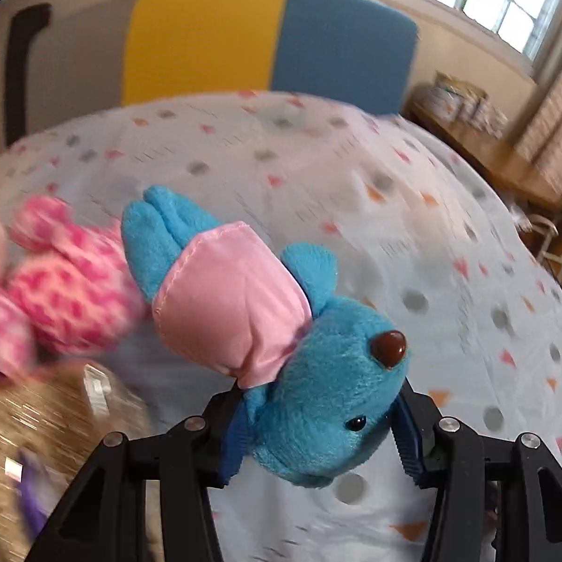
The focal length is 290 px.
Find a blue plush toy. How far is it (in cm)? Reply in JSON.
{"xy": [319, 366], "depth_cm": 8.2}
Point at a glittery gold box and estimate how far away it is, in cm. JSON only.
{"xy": [82, 387], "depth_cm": 10.2}
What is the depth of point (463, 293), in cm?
33.1
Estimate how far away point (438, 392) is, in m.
0.26
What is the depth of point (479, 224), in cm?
45.3
